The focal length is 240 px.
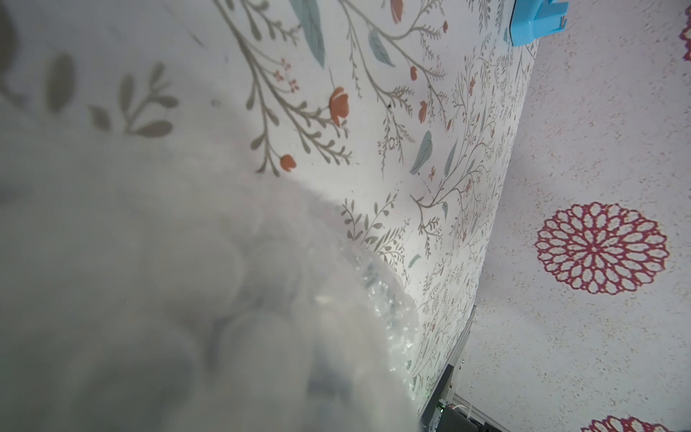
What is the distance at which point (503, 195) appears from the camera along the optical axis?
54.0cm

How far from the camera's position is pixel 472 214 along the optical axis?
30.7 centimetres

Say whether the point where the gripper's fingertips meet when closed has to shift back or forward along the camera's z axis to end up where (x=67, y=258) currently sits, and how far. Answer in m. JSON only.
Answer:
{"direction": "back", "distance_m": 0.051}

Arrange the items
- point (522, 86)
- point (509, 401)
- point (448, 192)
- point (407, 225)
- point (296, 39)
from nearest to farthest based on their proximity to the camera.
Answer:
point (296, 39), point (407, 225), point (448, 192), point (522, 86), point (509, 401)

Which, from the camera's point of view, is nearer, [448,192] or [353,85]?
[353,85]

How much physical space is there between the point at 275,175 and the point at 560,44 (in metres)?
0.65

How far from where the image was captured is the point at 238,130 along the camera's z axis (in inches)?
2.66

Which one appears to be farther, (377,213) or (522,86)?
(522,86)

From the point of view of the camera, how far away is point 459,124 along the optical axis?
0.702ft

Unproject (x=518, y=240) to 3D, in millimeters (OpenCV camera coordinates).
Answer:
(418, 56, 537)

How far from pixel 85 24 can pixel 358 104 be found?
85mm

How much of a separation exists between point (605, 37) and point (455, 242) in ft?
1.56

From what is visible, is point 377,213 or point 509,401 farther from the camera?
point 509,401

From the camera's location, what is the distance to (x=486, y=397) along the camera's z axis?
62.4cm

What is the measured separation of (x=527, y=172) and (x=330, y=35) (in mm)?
593

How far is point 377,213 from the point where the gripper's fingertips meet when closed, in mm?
74

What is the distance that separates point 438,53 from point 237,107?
14.6 centimetres

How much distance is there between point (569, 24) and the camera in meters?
0.44

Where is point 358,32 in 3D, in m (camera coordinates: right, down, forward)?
(0.011, -0.068, 0.097)

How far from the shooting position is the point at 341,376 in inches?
2.85

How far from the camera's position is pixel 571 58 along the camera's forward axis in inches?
17.48

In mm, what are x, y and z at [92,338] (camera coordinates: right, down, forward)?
(-47, 23, 47)

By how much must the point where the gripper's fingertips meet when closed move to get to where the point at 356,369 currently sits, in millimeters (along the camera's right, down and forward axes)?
(11, 14, 11)

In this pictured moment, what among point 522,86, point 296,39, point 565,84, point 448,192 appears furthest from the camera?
point 565,84

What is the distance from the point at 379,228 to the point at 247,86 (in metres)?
0.10

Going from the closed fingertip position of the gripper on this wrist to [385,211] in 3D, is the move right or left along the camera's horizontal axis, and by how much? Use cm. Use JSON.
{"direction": "right", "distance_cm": 3.3}

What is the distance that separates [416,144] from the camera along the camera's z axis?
159mm
